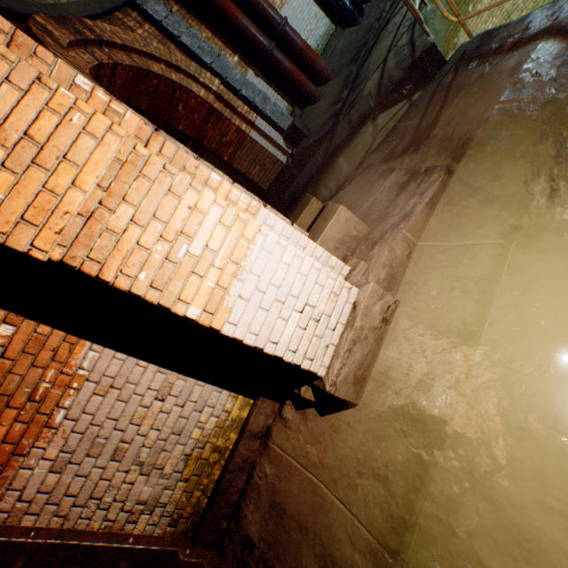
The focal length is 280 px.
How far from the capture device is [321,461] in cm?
249

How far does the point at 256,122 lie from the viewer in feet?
22.2

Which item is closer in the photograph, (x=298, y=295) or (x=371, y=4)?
(x=298, y=295)

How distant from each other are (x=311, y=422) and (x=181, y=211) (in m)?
2.17

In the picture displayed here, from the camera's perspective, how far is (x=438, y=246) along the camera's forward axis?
263 centimetres

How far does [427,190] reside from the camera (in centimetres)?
287

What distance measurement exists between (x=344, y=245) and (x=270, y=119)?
5590mm

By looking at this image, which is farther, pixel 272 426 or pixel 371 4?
pixel 371 4

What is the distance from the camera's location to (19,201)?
147 cm

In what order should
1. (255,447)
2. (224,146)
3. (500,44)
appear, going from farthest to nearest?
(224,146), (500,44), (255,447)

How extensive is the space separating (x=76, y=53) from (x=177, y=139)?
317 centimetres

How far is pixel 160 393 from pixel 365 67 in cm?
809

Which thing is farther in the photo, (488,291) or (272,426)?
(272,426)

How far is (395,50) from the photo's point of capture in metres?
5.75

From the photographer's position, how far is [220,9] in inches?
259

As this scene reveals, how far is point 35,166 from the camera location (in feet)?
4.89

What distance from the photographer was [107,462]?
2.35 m

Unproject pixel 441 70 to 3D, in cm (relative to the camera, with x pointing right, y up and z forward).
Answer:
(227, 308, 410)

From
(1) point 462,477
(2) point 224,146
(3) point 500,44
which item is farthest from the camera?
(2) point 224,146

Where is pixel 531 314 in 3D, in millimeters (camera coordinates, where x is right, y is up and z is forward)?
(1695, -210, 1947)

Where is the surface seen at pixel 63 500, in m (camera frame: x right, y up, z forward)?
(-1.73, -1.69, 2.22)

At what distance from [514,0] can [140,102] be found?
9024 millimetres

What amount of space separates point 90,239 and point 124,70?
5.22 meters
